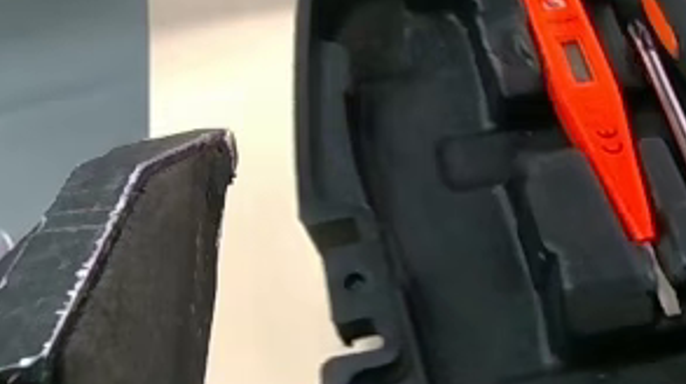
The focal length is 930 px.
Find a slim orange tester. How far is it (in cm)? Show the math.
Location: (574, 78)
Opposite edges: (575, 145), (631, 128)
Size in the image = √((631 − 575)² + (145 − 128)²) = 59 px
Actual size ≈ 1.6 cm
Depth = focal length × actual size / size in the image = 930 × 1.6 / 59 = 25.2 cm
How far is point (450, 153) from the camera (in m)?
0.258
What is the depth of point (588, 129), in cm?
24.3
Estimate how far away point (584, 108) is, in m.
0.248
